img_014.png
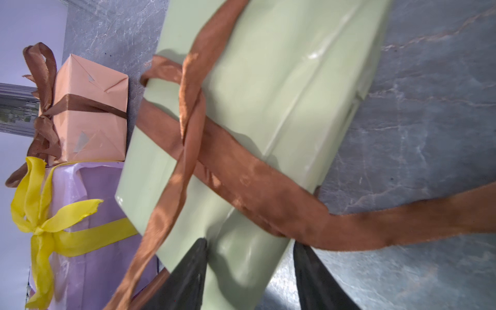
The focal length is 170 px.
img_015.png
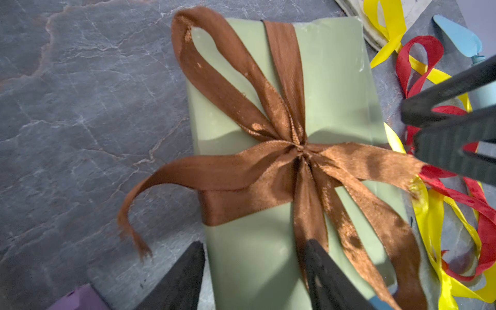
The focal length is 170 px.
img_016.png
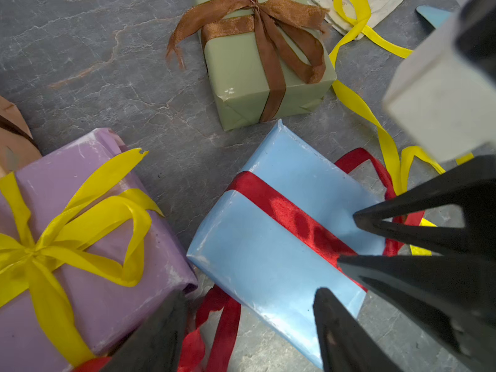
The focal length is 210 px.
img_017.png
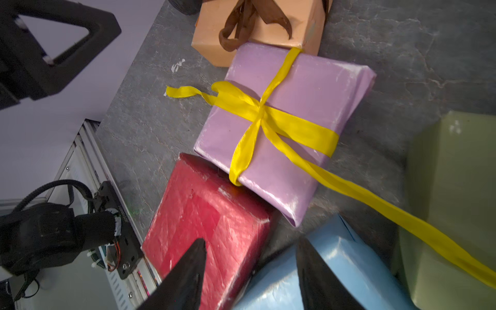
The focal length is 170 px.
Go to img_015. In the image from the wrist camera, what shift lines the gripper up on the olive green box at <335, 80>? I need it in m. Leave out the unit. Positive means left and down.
-0.059, -0.075
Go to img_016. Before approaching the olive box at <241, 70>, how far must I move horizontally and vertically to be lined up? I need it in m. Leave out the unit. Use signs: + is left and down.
0.003, -0.088
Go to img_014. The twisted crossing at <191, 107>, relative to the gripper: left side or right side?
left
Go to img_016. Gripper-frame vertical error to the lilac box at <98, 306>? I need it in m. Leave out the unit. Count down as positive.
0.036
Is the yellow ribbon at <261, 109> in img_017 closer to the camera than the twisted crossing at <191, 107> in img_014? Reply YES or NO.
NO
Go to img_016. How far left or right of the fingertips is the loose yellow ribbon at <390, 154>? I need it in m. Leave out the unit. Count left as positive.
-0.198
